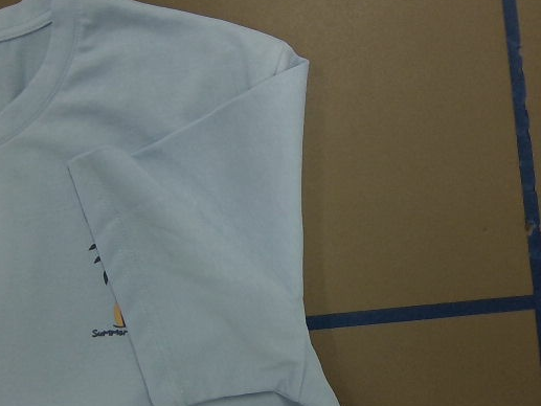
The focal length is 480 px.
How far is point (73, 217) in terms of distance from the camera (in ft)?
1.060

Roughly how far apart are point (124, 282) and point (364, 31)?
0.781 ft

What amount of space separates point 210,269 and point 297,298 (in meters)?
0.061

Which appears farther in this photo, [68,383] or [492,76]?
[492,76]

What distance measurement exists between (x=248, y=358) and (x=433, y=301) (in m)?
0.131

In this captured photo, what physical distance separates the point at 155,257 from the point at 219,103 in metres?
0.114

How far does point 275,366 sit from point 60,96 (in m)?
0.233

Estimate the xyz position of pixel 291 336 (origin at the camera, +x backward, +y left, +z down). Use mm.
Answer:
(-314, -14, 87)

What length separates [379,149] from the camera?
0.337 metres

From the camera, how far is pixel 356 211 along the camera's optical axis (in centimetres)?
33.3

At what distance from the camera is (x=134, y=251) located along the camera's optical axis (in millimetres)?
320

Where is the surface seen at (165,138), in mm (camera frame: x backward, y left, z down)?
(-331, 72, -44)

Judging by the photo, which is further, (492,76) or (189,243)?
(492,76)

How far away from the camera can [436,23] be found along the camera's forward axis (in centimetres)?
34.5

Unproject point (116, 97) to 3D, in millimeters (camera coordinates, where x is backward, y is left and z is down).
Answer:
(-331, 105, -72)

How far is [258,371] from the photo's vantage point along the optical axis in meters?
0.317

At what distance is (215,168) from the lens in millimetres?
330

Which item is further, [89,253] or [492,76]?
[492,76]

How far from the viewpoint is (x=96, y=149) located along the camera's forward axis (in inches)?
12.89

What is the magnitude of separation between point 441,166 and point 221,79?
16.3cm

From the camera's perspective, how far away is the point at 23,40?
1.087 feet
